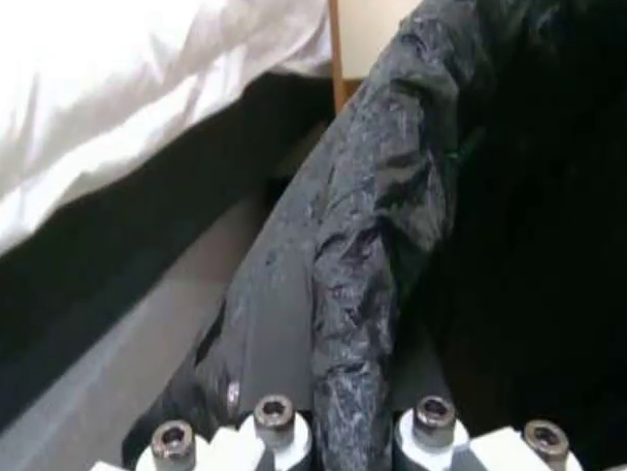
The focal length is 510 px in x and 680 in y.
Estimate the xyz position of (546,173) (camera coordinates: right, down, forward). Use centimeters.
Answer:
(8.2, -1.6, 18.6)

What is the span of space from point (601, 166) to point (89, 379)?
42.1 cm

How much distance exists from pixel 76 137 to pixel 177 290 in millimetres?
267

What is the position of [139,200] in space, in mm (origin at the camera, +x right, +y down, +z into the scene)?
(-172, -25, 493)

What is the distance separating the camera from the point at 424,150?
122 mm

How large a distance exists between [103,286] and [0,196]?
0.534ft

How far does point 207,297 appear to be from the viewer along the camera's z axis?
705mm

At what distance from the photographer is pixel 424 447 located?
0.301 ft

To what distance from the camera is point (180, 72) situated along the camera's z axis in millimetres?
470

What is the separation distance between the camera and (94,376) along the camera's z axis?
45.4cm

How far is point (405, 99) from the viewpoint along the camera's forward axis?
124 mm

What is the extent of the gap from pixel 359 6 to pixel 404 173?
25.13 inches

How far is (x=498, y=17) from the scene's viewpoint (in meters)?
0.137

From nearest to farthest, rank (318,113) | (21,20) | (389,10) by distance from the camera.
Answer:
(21,20), (389,10), (318,113)

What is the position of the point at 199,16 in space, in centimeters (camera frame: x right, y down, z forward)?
(-10.7, -15.2, 47.9)

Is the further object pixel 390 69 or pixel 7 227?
pixel 7 227

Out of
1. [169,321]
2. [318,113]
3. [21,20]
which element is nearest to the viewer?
[21,20]

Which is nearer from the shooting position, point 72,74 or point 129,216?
point 72,74

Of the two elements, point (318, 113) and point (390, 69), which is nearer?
point (390, 69)

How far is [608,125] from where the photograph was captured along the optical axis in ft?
0.591

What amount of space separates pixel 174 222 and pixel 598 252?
44.8 cm

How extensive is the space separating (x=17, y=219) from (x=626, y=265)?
0.345 meters

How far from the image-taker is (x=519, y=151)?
6.78 inches
